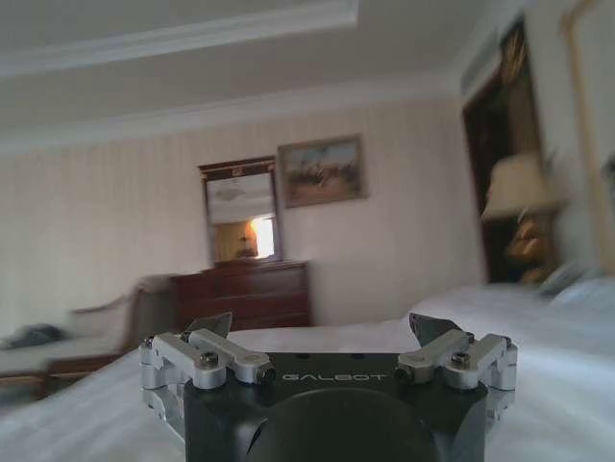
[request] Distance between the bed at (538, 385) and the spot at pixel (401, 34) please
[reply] 2.84 meters
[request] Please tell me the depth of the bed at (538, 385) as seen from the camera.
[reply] 0.67 meters
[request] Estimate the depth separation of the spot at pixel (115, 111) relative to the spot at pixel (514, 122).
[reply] 0.95 meters
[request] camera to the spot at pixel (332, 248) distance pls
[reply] 3.51 meters
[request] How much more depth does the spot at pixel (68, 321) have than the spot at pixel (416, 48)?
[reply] 0.52 meters
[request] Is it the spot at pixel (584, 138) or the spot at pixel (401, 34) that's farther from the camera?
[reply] the spot at pixel (401, 34)
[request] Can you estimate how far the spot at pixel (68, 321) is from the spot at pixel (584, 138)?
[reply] 4.26 meters
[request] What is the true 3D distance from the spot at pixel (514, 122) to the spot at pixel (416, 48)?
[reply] 1.07 meters
